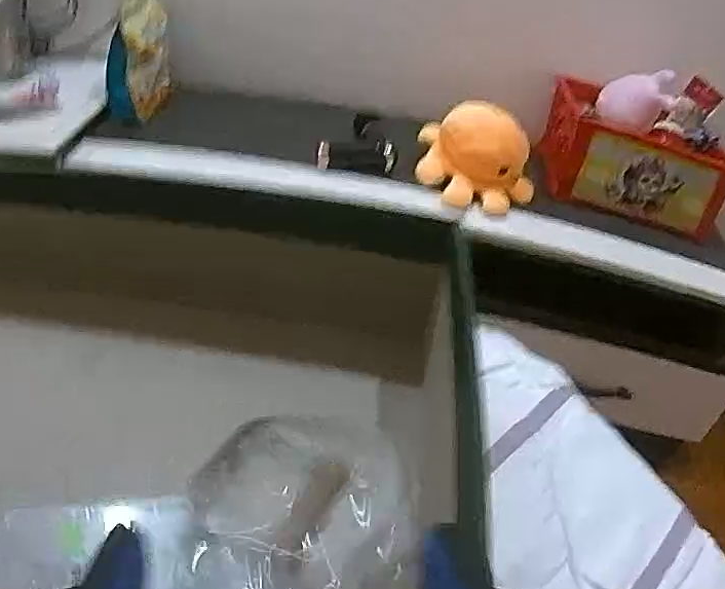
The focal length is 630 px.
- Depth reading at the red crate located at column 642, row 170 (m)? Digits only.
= 0.998
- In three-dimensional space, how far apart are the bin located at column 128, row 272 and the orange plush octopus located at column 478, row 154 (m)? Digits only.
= 0.788
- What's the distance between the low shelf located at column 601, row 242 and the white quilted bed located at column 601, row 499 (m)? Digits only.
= 0.836
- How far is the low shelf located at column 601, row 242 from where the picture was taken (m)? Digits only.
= 0.965
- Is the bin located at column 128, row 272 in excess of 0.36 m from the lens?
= No
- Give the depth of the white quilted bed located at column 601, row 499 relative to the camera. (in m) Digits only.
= 0.200
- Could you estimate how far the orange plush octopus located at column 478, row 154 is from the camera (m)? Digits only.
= 0.938
